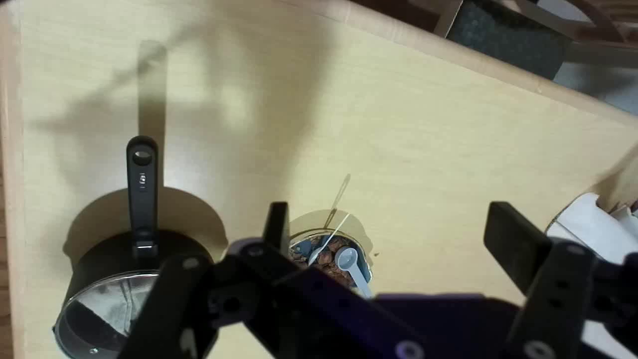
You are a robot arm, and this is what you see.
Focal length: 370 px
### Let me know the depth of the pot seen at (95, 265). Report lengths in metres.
0.500 metres from the camera.

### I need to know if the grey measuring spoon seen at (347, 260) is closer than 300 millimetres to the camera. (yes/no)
no

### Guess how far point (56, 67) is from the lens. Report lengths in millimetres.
394 millimetres, roughly.

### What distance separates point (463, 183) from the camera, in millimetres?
Point (463, 183) sits about 682 millimetres away.

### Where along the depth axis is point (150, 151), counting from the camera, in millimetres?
Looks like 376 millimetres.

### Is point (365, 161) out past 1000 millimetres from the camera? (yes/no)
no

